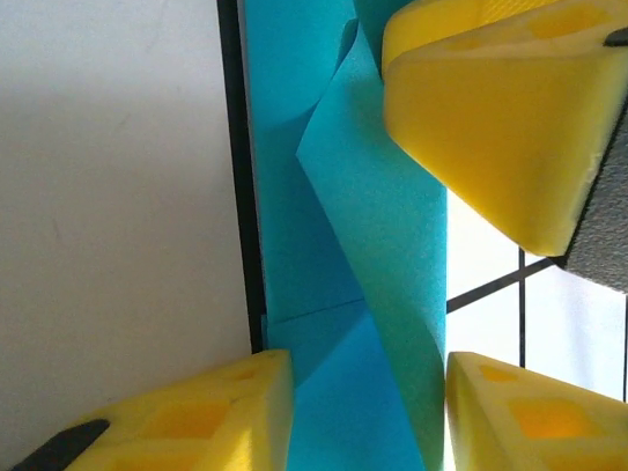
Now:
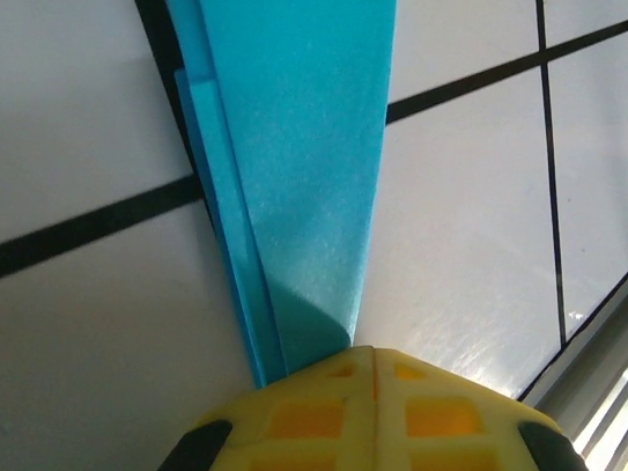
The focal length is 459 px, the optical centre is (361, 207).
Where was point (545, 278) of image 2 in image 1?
hidden
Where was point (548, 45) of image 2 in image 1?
[526, 264]
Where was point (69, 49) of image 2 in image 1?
[203, 302]
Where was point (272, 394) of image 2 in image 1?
on the gripper
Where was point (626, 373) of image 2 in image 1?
out of view
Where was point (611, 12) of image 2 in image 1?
hidden
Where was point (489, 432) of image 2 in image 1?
on the gripper
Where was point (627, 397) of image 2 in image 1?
out of view
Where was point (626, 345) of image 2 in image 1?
out of view
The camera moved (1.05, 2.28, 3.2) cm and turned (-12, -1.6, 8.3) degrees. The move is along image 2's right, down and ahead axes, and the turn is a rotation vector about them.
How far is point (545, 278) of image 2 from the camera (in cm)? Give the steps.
Same point in image 1: hidden, so can't triangulate
Depth ≈ 14.5 cm
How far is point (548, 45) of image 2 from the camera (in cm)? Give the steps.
Same point in image 1: (526, 264)
Lens distortion: small
With the camera's turn undone = (526, 264) rotated by (12, 1.6, -8.3) degrees = (540, 142)
Disparity in y = 142 - 45 = 97 px
Pixels from centre = 142 - 207 = -65 px
Depth = (focal length × move down - pixels from centre × move ahead) / disparity = (459 × 2.28 - (-65) × 3.2) / 97 = (1046.52 - (-208)) / 97 = 1254.52 / 97 = 12.9 cm
